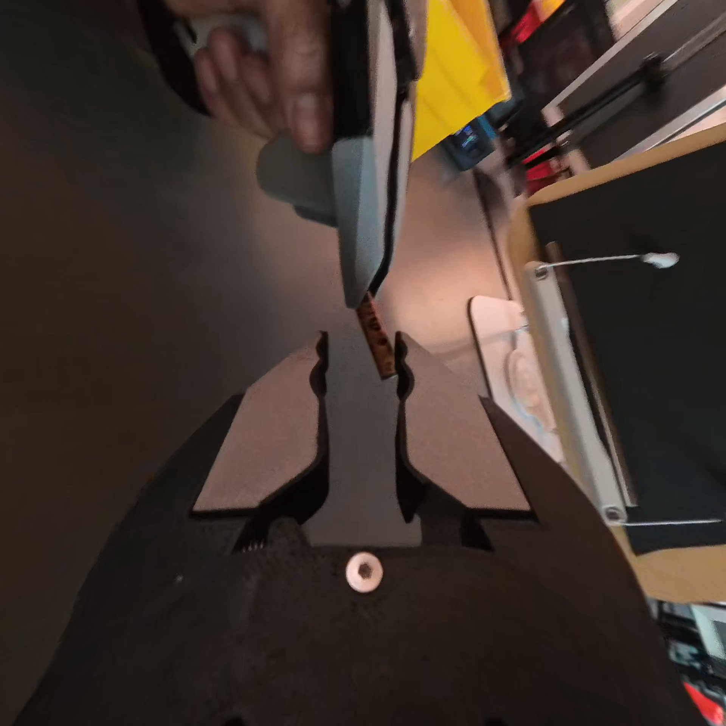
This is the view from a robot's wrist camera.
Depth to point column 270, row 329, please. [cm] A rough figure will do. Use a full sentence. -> From the viewpoint of this photo, point column 270, row 329 is 18 centimeters away.
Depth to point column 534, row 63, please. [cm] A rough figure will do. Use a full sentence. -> From the viewpoint of this photo, point column 534, row 63 is 157 centimeters away.
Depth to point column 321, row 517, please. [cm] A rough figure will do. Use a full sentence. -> From the viewpoint of this photo, point column 321, row 517 is 17 centimeters away.
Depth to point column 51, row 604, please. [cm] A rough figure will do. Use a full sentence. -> From the viewpoint of this photo, point column 51, row 604 is 10 centimeters away.
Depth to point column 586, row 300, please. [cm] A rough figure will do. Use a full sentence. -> From the viewpoint of this photo, point column 586, row 300 is 25 centimeters away.
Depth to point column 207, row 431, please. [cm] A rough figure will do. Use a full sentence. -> From the viewpoint of this photo, point column 207, row 431 is 8 centimeters away.
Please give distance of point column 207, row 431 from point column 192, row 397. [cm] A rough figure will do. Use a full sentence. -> The 3D distance between point column 207, row 431 and point column 192, row 397 comes to 7 centimeters.
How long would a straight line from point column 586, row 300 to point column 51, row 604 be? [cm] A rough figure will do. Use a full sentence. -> Measured in 3D, the distance from point column 586, row 300 to point column 51, row 604 is 34 centimeters.
